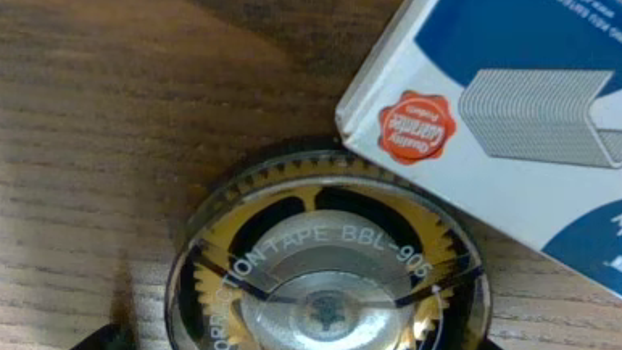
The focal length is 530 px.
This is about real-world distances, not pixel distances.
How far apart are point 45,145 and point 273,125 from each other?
1.39 inches

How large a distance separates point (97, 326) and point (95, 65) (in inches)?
1.89

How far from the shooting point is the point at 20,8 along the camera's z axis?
7.0 cm

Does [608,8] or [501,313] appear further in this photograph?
[501,313]

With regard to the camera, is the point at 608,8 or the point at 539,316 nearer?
the point at 608,8

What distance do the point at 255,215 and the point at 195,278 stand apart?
14mm

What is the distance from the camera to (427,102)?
6.2 centimetres

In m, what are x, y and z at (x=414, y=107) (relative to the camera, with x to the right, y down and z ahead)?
(0.012, -0.008, 0.063)

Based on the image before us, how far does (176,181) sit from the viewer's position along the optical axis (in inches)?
3.20

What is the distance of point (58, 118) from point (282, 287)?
0.042 m

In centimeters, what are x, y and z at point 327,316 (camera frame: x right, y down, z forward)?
(0.2, 2.1, 7.8)

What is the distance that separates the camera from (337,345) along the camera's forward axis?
79 mm

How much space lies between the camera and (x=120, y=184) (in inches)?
3.20

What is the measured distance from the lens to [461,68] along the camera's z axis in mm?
61

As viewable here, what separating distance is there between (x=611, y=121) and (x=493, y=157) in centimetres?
1.4

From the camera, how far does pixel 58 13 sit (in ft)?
0.231

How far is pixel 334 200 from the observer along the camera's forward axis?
0.074 meters

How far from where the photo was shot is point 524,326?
96mm

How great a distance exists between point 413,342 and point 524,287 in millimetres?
26

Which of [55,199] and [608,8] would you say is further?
[55,199]

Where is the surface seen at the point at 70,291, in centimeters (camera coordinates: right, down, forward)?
(-4.2, 2.0, 9.0)
